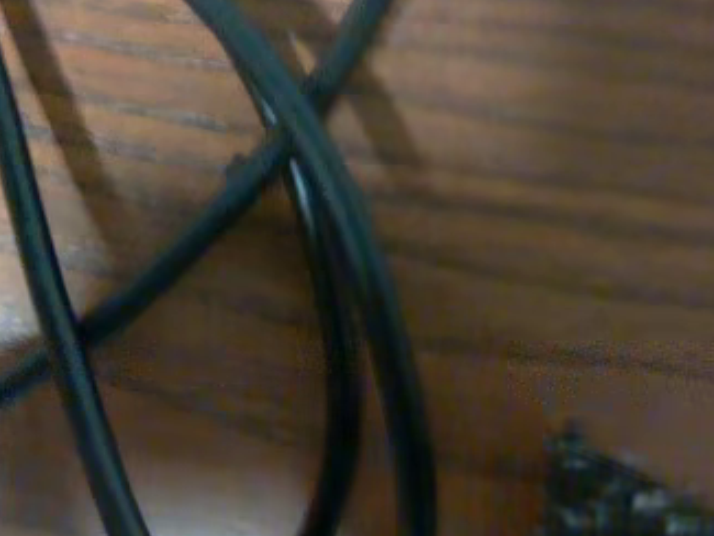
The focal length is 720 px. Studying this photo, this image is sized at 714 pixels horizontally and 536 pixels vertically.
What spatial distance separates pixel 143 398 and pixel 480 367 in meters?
0.049

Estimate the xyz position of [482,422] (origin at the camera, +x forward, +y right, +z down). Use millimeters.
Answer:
(106, 17, 22)

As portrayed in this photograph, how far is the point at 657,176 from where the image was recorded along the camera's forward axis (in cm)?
10.7

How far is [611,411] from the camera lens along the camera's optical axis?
0.107 meters

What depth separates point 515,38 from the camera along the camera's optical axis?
10.5cm

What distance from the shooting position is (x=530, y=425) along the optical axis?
4.19 inches

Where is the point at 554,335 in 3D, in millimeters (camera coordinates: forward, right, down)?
(106, 27, 9)

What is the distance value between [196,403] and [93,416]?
0.050 ft

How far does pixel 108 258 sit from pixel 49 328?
0.013 metres

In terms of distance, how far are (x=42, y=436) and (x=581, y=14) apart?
3.87 inches

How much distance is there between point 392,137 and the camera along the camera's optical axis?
0.341 feet

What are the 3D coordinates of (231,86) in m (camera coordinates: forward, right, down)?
(0.102, -0.018, -0.026)

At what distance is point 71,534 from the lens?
10.1cm

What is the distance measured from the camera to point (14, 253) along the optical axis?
0.100 meters

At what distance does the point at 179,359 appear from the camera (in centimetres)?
10.2

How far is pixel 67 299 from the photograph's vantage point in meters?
0.099

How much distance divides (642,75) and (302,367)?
0.062 meters
